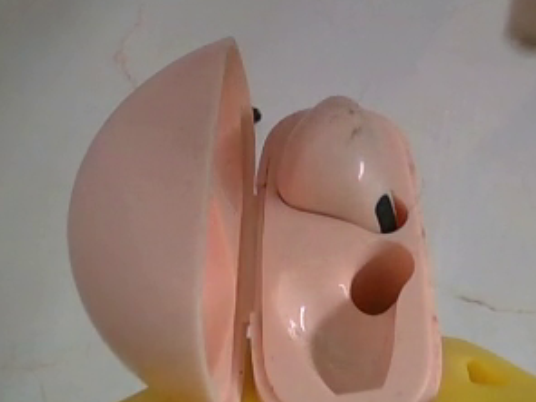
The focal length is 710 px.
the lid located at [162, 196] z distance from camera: 68 millimetres.
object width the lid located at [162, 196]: 18 millimetres.
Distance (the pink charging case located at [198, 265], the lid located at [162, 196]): 8 millimetres.
